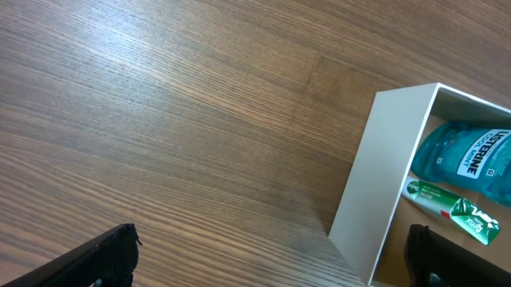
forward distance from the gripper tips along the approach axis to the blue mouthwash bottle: 5 inches
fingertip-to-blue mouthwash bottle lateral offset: Right: 7 inches
